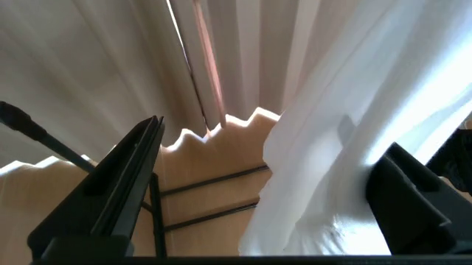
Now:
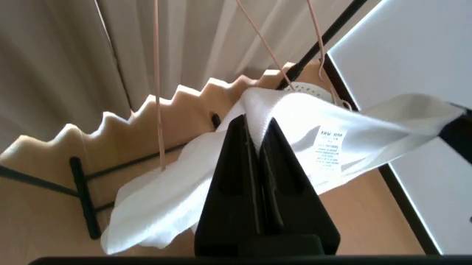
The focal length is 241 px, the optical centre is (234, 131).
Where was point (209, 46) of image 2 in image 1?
[286, 53]
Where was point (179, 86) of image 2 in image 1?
[258, 108]
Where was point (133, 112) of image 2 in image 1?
[209, 131]
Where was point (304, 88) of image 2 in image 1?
hidden
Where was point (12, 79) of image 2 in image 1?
[107, 91]
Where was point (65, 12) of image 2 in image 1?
[146, 21]
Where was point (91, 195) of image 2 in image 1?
[163, 212]
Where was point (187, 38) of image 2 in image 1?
[262, 47]
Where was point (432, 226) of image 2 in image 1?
out of view
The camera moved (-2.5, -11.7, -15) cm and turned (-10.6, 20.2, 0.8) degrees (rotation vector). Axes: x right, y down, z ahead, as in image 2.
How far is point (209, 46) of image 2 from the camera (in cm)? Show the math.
In image 1: (286, 53)
Lens distortion: small
With the camera's turn undone = (286, 53) rotated by (10.6, -20.2, -0.8) degrees = (199, 1)
Disparity in y = 1 - 46 = -45 px
Pixels from centre = 1 - 131 = -130 px
Depth = (focal length * move down - pixels from centre * move ahead) / disparity = (241 * (-11.7) - (-130) * (-15)) / (-45) = (-2819.7 - 1950) / (-45) = -4769.7 / (-45) = 106.0 cm
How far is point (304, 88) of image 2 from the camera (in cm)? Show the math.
In image 1: hidden, so can't triangulate
Depth ~ 133.8 cm
